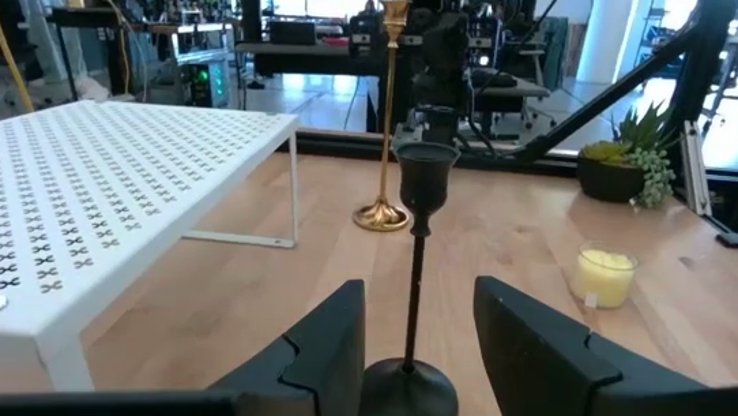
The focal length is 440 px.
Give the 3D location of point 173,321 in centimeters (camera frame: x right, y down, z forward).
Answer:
(-15.5, 9.0, 34.9)

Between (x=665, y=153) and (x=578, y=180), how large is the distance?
13.0 centimetres

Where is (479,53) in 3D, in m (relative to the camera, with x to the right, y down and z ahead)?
(0.134, -0.186, 0.534)

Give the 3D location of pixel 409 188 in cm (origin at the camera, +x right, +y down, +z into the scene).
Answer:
(1.9, -0.9, 21.3)

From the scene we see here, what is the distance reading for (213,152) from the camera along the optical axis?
0.307 m

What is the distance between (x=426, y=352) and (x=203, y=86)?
3.689m

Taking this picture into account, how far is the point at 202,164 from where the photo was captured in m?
0.281

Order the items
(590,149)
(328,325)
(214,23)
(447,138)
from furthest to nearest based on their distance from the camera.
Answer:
(214,23), (447,138), (590,149), (328,325)

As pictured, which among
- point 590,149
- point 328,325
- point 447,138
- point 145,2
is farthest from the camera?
point 145,2

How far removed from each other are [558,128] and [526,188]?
0.139 meters

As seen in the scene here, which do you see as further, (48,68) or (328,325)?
(48,68)

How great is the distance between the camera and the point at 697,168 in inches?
24.72

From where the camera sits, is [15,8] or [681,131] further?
[15,8]

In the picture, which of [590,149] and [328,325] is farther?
[590,149]

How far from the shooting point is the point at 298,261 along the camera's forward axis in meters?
0.442

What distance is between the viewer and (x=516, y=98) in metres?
1.175

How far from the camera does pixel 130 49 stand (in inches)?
129.03

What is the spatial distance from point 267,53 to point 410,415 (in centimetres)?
100.2

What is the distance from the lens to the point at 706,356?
13.19 inches

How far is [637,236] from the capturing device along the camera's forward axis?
1.735 ft

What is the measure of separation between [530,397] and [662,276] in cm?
45.9

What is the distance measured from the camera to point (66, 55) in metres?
3.295

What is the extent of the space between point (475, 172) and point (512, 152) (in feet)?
0.257
